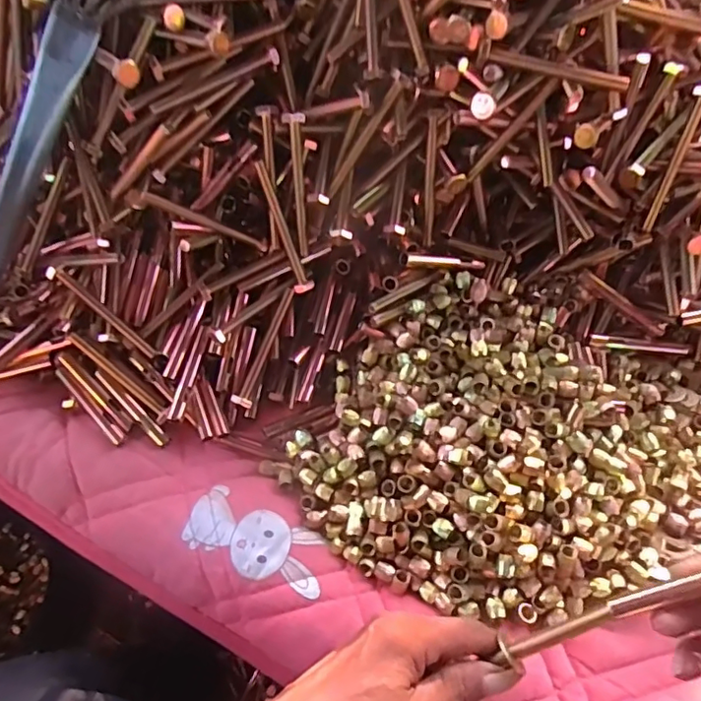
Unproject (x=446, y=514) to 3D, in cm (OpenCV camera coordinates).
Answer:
(6.6, 11.4, 37.9)

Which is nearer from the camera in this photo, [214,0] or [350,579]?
[350,579]

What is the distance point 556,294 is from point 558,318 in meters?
0.03

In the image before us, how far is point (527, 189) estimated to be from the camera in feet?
1.63

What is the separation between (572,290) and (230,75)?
32.7 centimetres

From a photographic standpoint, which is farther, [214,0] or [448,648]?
[214,0]

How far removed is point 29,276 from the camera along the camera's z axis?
465 millimetres

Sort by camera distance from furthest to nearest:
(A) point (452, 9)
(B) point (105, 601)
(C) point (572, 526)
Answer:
(B) point (105, 601), (A) point (452, 9), (C) point (572, 526)

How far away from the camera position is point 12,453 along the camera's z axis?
0.44 m

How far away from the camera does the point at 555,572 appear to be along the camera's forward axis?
1.192 feet

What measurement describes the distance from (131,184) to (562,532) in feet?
1.33

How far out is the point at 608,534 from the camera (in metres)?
0.37

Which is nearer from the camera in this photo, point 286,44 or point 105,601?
point 286,44

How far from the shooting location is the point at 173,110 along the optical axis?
16.72 inches

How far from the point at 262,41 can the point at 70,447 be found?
0.35 meters

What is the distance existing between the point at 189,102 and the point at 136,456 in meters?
0.27

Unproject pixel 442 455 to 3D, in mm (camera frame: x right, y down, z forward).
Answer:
(65, 76, 397)

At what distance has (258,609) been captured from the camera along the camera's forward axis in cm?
37.7

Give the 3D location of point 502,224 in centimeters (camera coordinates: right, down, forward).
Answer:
(13.3, -10.8, 50.3)

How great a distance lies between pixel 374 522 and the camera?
1.272ft

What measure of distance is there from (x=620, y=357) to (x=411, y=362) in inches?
7.02

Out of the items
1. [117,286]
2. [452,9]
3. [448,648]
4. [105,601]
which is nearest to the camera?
[448,648]

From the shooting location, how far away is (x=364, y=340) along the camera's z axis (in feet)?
1.55
